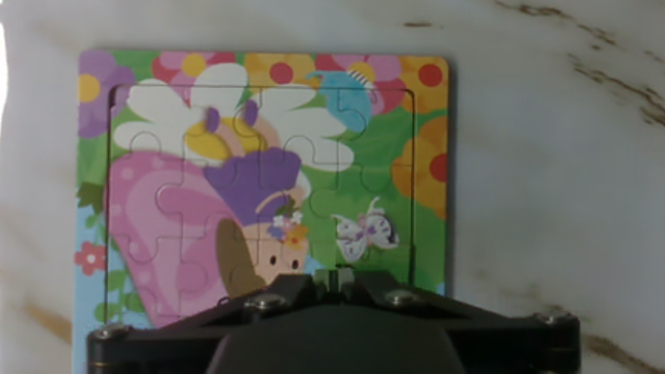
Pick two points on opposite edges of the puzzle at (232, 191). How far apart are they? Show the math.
Real size ≈ 14.7 cm
Endpoints: (78, 189), (445, 195)
Apparent size = √((445 − 78)² + (195 − 189)²) = 367 px
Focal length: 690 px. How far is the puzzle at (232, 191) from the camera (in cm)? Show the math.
Depth = focal length × real size / apparent size = 690 × 14.7 / 367 = 27.6 cm
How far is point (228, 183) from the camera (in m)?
0.276
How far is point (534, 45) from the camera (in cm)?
27.1
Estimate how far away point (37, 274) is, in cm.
28.7
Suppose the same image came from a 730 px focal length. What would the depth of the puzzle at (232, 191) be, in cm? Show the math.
Depth = focal length × real size / apparent size = 730 × 14.7 / 367 = 29.2 cm
